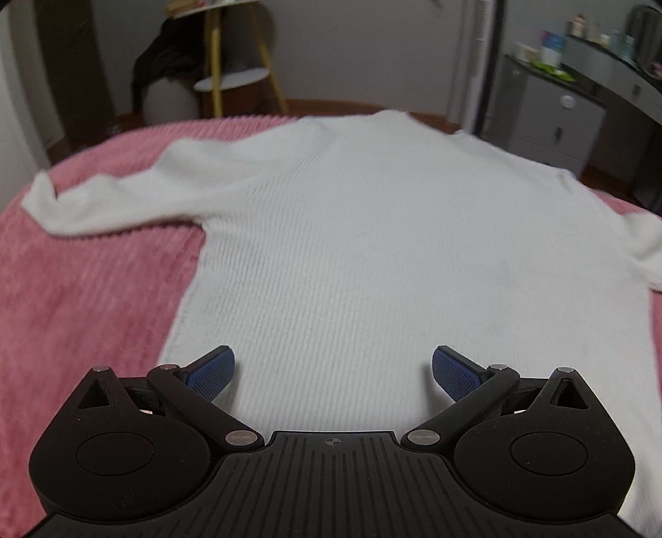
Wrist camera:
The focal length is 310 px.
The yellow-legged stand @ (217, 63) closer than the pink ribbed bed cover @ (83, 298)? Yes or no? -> No
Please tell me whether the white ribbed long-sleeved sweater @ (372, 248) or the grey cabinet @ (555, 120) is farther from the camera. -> Probably the grey cabinet.
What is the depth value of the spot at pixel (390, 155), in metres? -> Close to 0.276 metres.
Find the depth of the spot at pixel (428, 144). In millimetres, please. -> Approximately 292 millimetres.
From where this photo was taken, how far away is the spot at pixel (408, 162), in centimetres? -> Estimated at 27.0 centimetres.
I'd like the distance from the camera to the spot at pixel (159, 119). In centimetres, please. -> The camera is 136.3 centimetres from the spot at pixel (159, 119).
